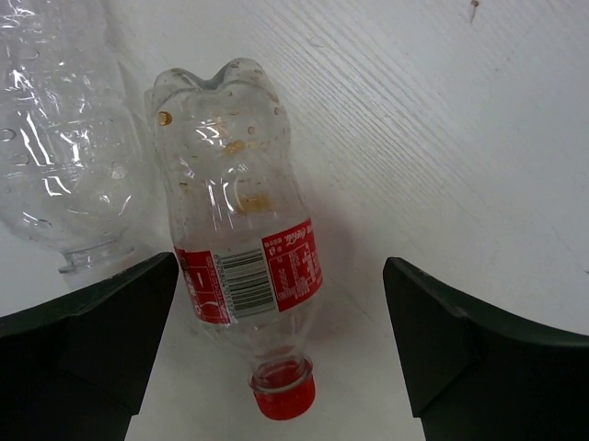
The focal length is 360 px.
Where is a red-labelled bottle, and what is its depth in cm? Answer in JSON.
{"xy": [241, 249], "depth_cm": 13.6}
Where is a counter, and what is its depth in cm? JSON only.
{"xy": [460, 138], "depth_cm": 18.3}
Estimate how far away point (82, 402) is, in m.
0.086
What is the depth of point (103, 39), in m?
0.182
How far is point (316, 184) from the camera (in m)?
0.191
